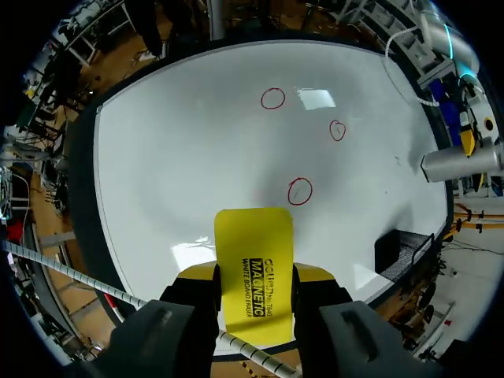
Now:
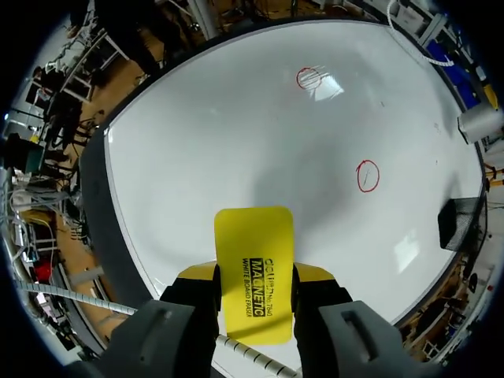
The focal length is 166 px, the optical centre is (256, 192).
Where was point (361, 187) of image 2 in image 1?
[291, 200]
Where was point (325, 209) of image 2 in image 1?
hidden
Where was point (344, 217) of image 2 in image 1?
hidden
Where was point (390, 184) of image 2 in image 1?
[322, 203]
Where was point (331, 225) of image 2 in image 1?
hidden
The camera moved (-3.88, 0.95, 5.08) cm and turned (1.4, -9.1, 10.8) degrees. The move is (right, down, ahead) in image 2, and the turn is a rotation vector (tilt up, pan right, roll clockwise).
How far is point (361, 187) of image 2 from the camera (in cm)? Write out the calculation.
In image 1: (291, 200)
Lens distortion: too large to triangulate
Depth ≈ 16.7 cm
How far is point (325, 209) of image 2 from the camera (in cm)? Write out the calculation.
In image 1: hidden, so can't triangulate
Depth ≈ 17.1 cm
